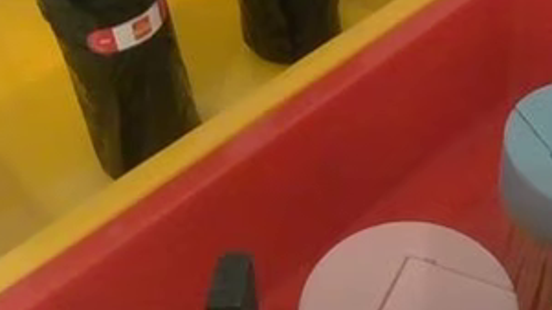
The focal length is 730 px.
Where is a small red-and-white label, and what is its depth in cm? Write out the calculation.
Position in the image: (109, 39)
Endpoints: (92, 50), (166, 12)
Span in the image = sqrt((166 - 92)^2 + (50 - 12)^2) = 83 px
Physical span ≈ 2.9 cm
Depth = focal length * physical span / span in the image = 730 * 2.9 / 83 = 25.5 cm
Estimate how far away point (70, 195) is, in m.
0.293
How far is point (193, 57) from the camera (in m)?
0.351
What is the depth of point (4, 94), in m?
0.335
